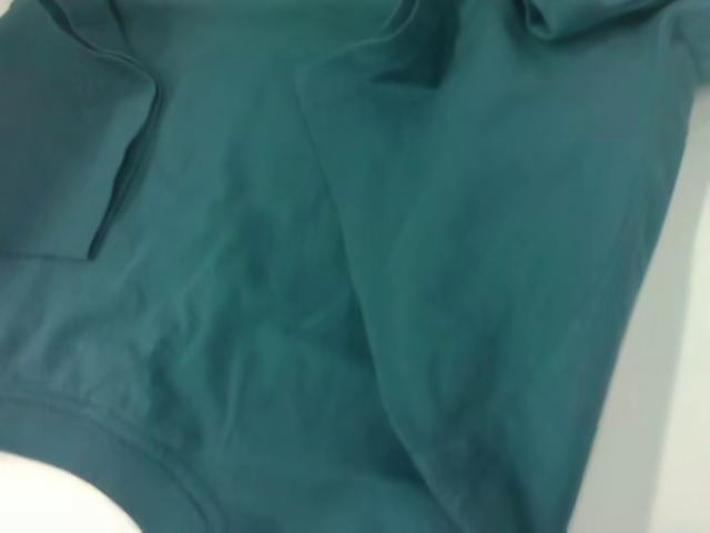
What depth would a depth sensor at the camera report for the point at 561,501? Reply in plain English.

0.229 m or so.

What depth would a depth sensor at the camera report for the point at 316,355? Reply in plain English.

0.270 m or so.

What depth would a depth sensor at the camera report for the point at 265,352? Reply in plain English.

0.276 m or so.

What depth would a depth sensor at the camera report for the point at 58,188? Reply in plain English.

0.344 m or so.

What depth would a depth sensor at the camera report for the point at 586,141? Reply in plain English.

0.285 m or so.

